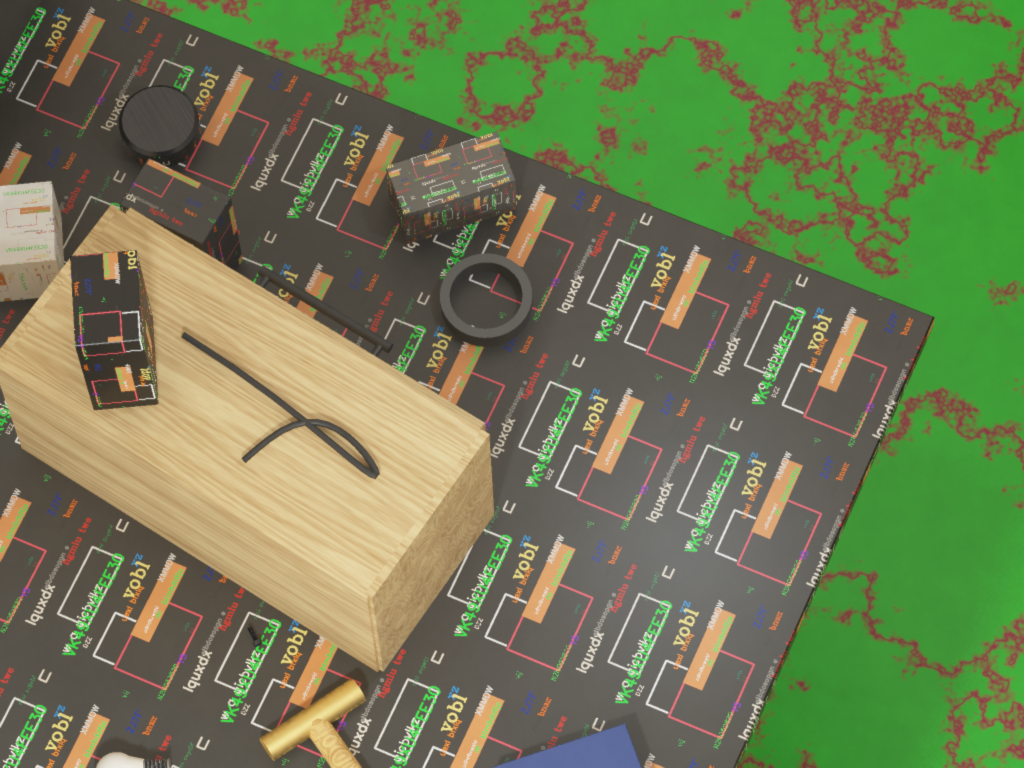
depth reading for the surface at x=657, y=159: 5.1 m
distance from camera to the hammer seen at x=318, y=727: 4.1 m
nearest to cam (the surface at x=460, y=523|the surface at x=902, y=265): The surface at x=460, y=523
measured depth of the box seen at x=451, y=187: 4.3 m
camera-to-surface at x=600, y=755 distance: 4.1 m
